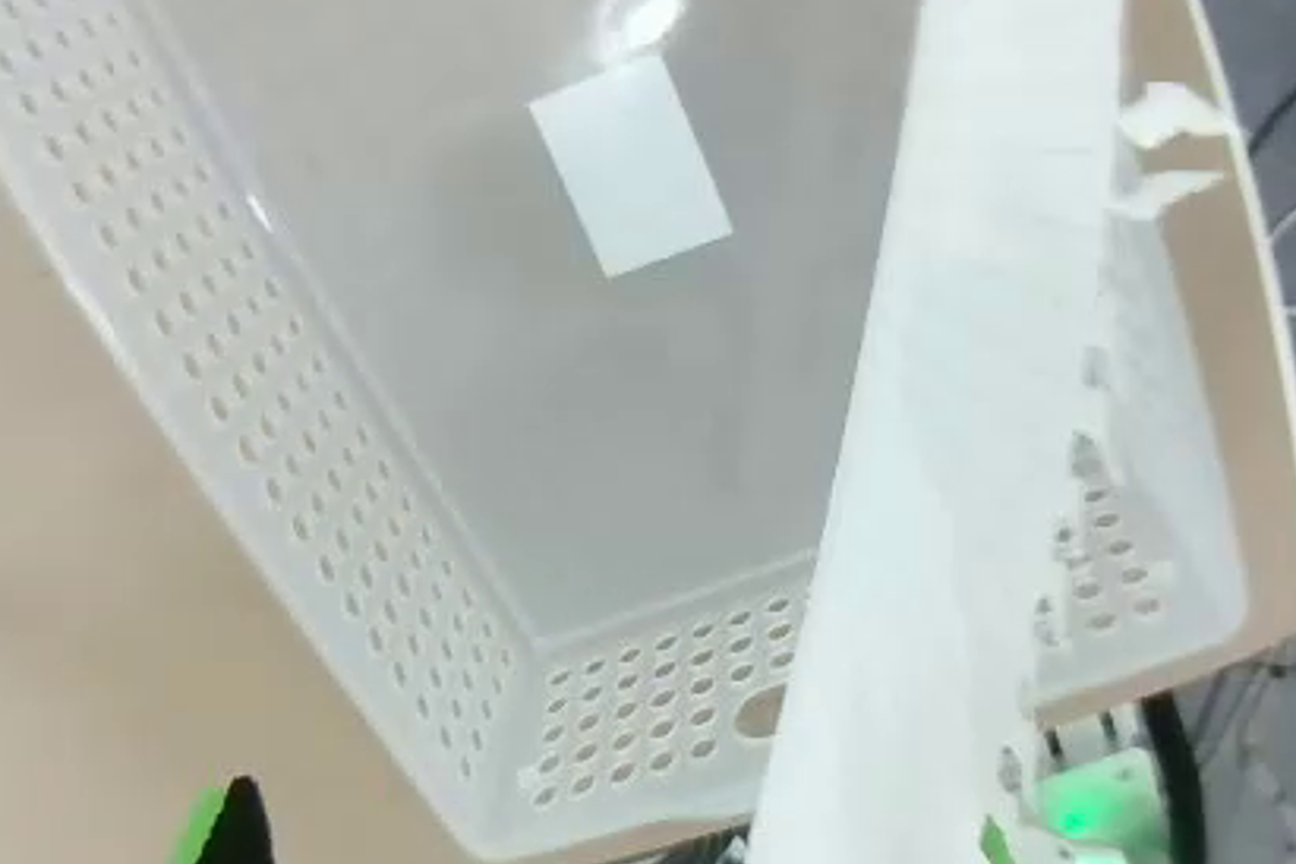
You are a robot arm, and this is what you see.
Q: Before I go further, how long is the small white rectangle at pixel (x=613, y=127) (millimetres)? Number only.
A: 50
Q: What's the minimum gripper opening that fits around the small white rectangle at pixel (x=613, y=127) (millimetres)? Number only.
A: 35
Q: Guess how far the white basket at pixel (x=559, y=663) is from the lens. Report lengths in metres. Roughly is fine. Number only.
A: 0.35
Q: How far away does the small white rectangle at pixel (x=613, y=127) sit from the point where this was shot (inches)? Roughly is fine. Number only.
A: 11
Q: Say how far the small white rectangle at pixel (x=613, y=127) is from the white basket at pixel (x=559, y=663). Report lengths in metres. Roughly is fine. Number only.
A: 0.16
